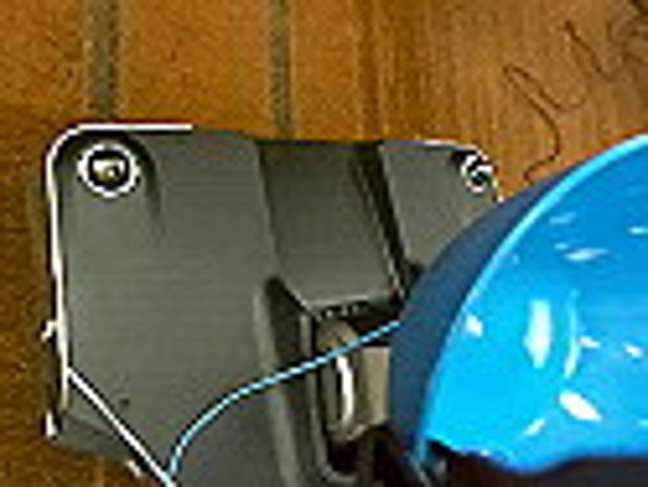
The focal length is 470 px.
estimated depth of point (x=349, y=458): 49.0cm
farther one between point (x=355, y=75) and point (x=7, y=126): Point (x=355, y=75)
3D distance between point (x=355, y=75) and point (x=598, y=282): 92.8cm
nearest to cam (point (x=396, y=385)|point (x=386, y=95)): Point (x=396, y=385)
farther from viewpoint point (x=598, y=282) vs point (x=339, y=246): Point (x=339, y=246)
distance from point (x=386, y=95) to point (x=339, y=246): 56.3cm
